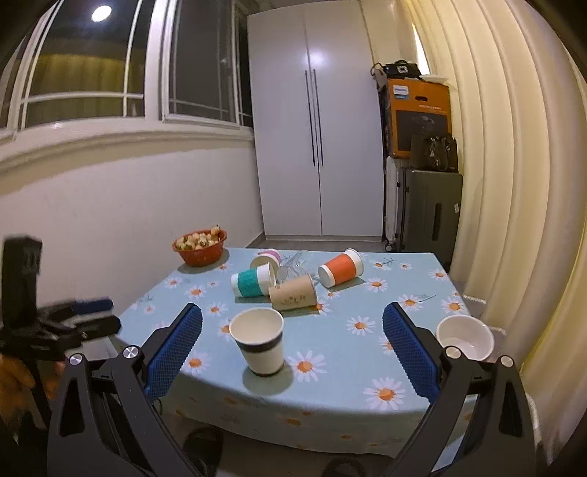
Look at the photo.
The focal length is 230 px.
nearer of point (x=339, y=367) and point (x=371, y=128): Point (x=339, y=367)
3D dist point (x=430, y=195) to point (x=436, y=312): 92.2 cm
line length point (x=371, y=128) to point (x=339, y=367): 161.9 cm
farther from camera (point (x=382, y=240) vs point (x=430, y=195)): Point (x=382, y=240)
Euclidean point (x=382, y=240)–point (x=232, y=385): 169.9 cm
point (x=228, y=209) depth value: 145.2 cm
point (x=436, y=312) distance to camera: 37.5 cm
